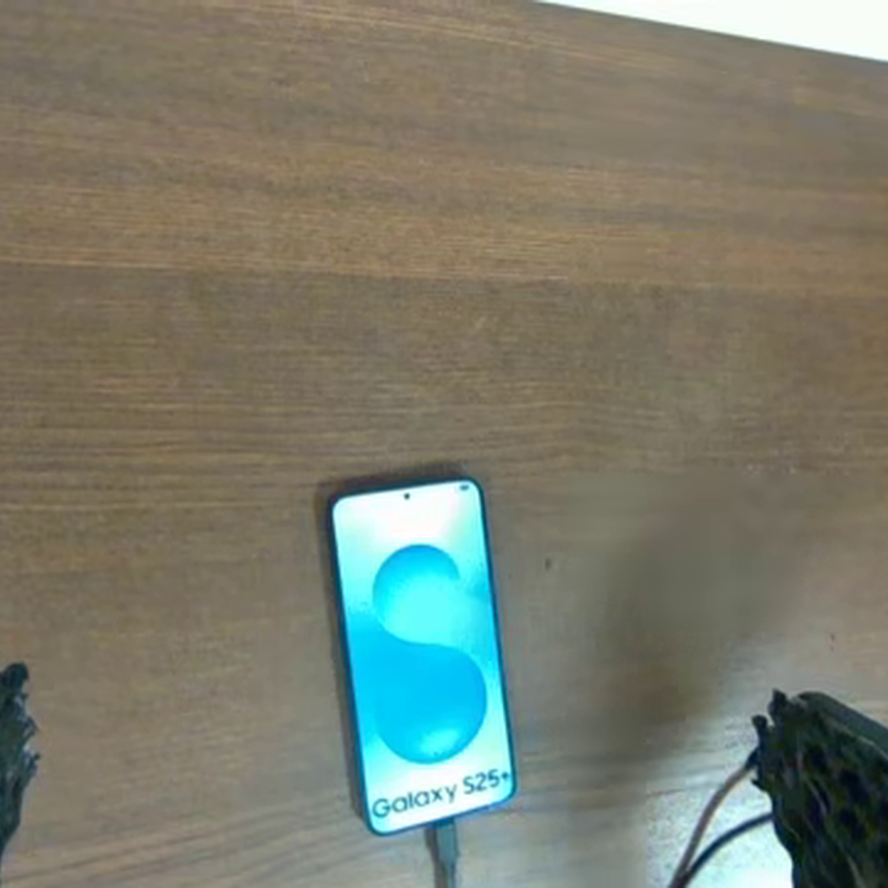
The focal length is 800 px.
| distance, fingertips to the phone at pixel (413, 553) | 277mm. |
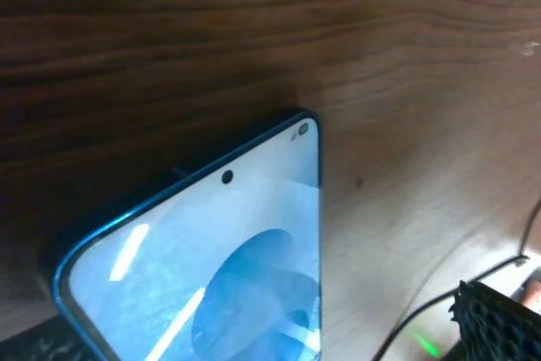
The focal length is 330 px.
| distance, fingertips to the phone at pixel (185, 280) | 35mm. |
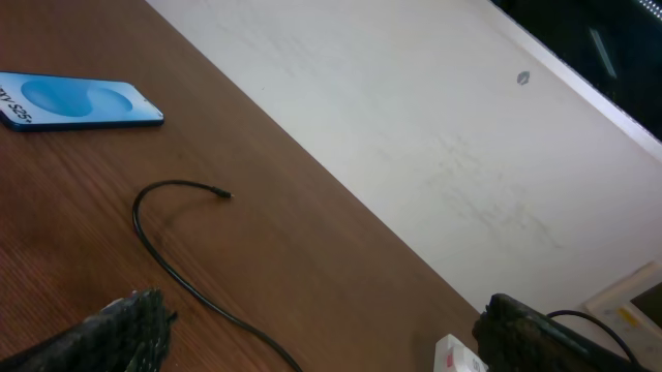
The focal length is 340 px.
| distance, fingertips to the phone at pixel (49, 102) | 365mm. |
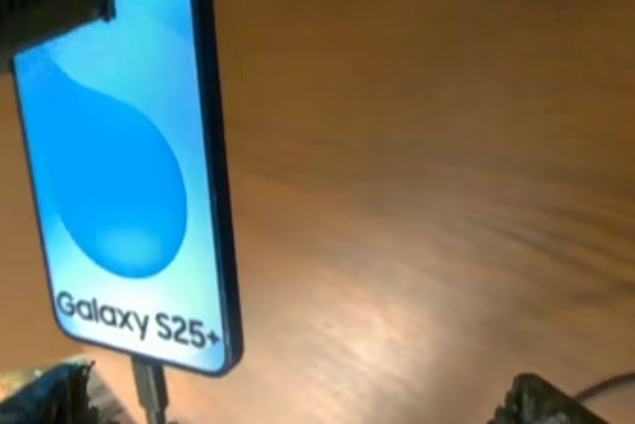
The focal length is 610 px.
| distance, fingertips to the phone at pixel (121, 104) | 113mm. |
